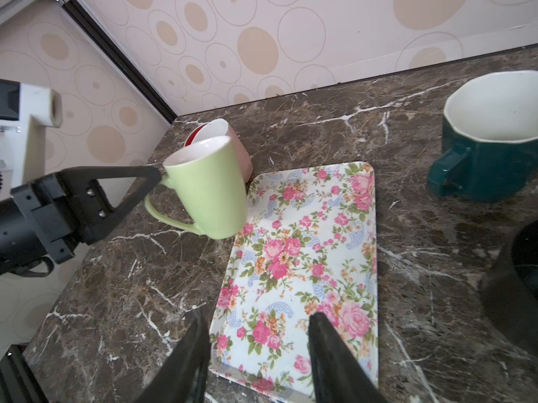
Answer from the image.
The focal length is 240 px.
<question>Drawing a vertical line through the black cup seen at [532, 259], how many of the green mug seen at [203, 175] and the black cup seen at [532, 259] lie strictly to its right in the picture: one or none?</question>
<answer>none</answer>
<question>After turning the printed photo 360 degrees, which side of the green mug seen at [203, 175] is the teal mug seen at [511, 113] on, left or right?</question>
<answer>right</answer>
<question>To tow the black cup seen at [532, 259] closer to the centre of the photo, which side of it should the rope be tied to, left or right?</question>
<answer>left</answer>
